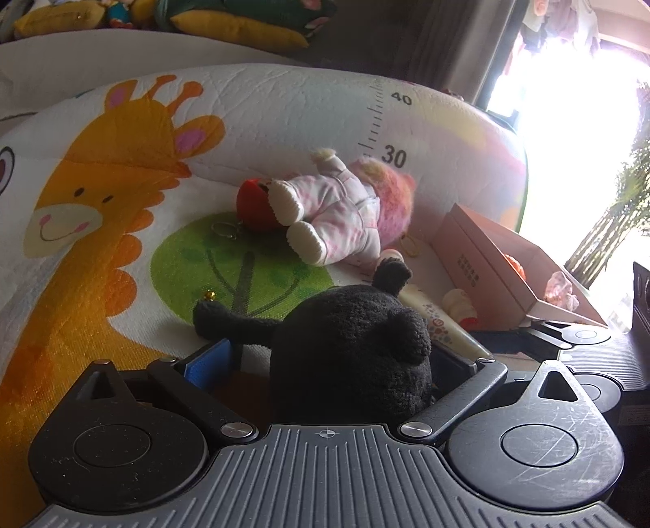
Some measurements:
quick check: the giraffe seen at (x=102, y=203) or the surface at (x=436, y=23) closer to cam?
The giraffe seen at (x=102, y=203)
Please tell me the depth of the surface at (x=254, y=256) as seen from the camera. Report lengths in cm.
Around 23.7 centimeters
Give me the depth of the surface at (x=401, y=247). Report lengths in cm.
Around 35.3 centimeters
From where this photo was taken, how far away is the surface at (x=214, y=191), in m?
Around 0.303 meters
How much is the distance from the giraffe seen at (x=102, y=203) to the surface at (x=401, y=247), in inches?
Around 13.4 inches
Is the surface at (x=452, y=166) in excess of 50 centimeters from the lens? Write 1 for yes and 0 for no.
0
